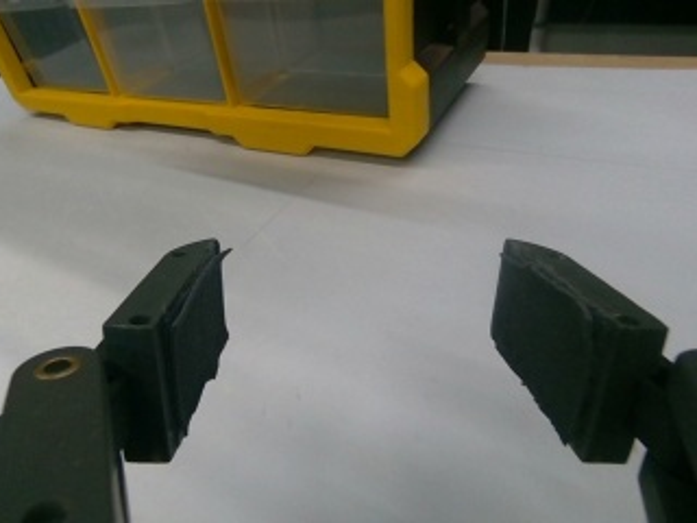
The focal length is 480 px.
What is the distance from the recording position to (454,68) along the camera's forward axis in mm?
295

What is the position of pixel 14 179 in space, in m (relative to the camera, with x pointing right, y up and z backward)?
(-0.242, 0.059, -0.327)

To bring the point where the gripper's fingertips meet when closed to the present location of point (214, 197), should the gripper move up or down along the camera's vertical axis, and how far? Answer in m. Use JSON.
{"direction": "up", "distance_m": 0.045}

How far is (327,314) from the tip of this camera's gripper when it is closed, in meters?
0.087

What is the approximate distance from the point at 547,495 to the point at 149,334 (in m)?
0.123

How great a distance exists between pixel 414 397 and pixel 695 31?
1.527 m

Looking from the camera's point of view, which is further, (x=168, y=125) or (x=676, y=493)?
(x=168, y=125)

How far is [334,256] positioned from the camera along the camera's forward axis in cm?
22.7

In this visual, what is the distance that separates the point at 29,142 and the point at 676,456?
1.503 feet

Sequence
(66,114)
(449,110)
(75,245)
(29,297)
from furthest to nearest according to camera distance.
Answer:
1. (66,114)
2. (449,110)
3. (75,245)
4. (29,297)

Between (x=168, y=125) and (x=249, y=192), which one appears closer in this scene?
(x=249, y=192)

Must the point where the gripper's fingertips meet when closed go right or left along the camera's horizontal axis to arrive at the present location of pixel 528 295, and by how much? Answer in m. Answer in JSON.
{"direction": "right", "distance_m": 0.032}

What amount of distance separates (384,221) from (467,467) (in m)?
0.131

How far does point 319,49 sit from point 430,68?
6.4 cm

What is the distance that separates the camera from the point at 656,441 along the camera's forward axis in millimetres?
71

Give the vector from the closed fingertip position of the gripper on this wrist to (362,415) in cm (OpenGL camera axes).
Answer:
(0.2, -4.6, -4.8)

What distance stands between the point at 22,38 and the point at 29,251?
0.243 m

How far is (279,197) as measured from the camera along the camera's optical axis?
0.272 metres

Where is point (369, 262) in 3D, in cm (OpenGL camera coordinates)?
(0.9, 0.0, -22.1)

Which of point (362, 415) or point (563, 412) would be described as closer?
point (563, 412)

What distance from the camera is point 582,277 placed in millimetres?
87

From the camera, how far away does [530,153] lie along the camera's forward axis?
282mm

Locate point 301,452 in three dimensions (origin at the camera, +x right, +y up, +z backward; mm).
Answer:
(-15, -61, -152)

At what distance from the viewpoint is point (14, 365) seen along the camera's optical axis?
0.620 feet

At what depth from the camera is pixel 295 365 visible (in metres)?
0.179

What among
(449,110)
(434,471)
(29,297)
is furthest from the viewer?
(449,110)

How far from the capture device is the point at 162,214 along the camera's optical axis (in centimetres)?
27.1
